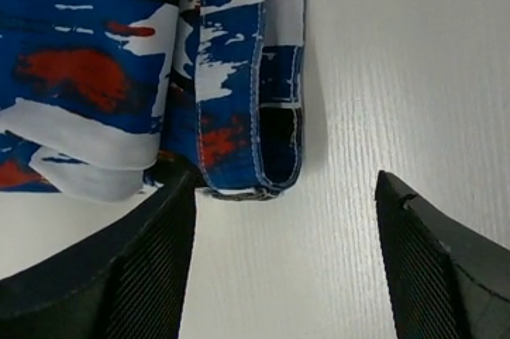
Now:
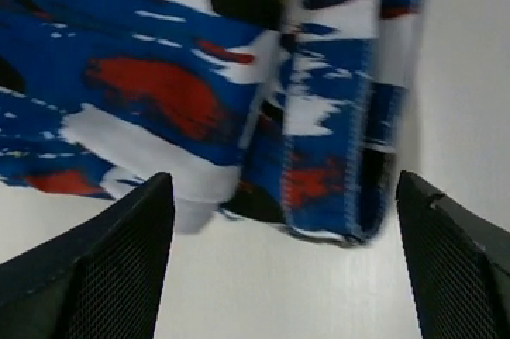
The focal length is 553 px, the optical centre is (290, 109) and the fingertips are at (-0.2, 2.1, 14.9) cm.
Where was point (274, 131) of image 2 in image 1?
[188, 101]
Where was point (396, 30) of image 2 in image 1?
out of view
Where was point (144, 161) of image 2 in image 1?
[64, 137]
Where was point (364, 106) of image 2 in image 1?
[257, 63]
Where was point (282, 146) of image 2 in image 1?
[196, 113]
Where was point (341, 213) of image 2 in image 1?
[250, 165]
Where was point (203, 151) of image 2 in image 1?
[115, 121]
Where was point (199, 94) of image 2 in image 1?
[111, 71]
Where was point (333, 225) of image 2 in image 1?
[245, 179]
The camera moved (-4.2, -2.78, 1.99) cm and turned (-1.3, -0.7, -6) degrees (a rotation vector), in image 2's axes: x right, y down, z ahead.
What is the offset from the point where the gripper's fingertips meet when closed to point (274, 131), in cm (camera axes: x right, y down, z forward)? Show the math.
In image 1: (188, 101)
Lens distortion: small
Corrected for the turn = (188, 101) rotated by (1.3, 0.7, 6) degrees = (197, 78)
Shift in x = 197 - 274 = -77 px
Pixels from centre = 197 - 290 = -93 px
Depth = (focal length * move right - pixels from centre * move ahead) / shift = (553 * (-4.2) - (-93) * 1.99) / (-77) = (-2322.6 - (-185.07)) / (-77) = -2137.53 / (-77) = 27.8 cm
Right of the camera = (x - centre x) * depth / focal length = (274 - 290) * 27.8 / 553 = -0.8 cm
Down from the camera = (y - centre y) * depth / focal length = (131 - 109) * 27.8 / 553 = 1.1 cm
From the fingertips = (right, down, depth) - fingertips = (-0.8, 1.1, 27.8) - (-0.2, 2.1, 14.9) = (-0.6, -1.0, 12.9) cm
Would the fingertips close on that exact spot? no
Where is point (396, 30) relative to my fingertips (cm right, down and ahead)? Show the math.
In image 1: out of view, so can't triangulate
Depth by eye ~ 26.1 cm
Right of the camera = (x - centre x) * depth / focal length = (396 - 290) * 26.1 / 553 = 5.0 cm
Down from the camera = (y - centre y) * depth / focal length = (30 - 109) * 26.1 / 553 = -3.7 cm
From the fingertips = (right, down, depth) - fingertips = (5.0, -3.7, 26.1) - (-0.2, 2.1, 14.9) = (5.2, -5.8, 11.2) cm
Would the fingertips close on that exact spot? no
